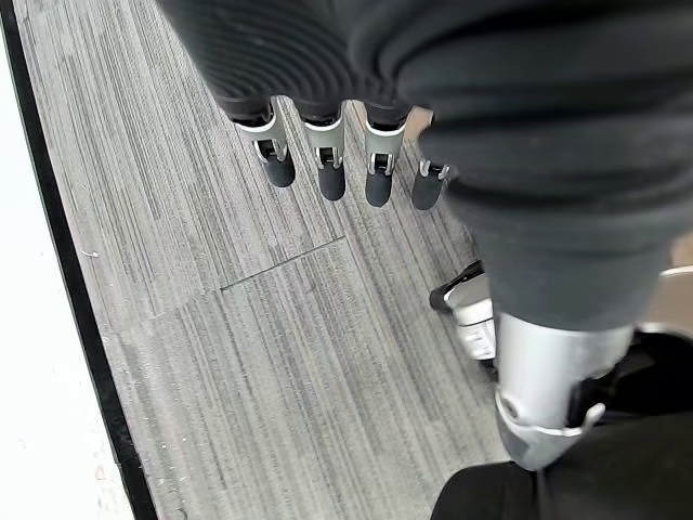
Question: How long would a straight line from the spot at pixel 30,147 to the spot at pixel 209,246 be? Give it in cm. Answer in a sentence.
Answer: The spot at pixel 30,147 and the spot at pixel 209,246 sit about 57.4 centimeters from each other.

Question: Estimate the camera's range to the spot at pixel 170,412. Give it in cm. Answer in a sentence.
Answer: Measured from the camera, the spot at pixel 170,412 is 77.8 centimeters away.

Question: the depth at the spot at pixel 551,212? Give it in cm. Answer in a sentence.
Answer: The depth at the spot at pixel 551,212 is 6.3 centimeters.

